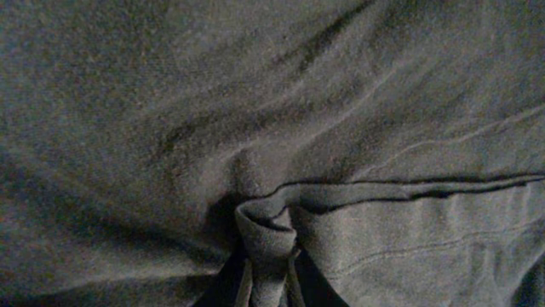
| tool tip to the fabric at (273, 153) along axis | 1.1 centimetres |
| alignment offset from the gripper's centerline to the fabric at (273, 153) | right by 0.1 centimetres, then up by 3.3 centimetres |
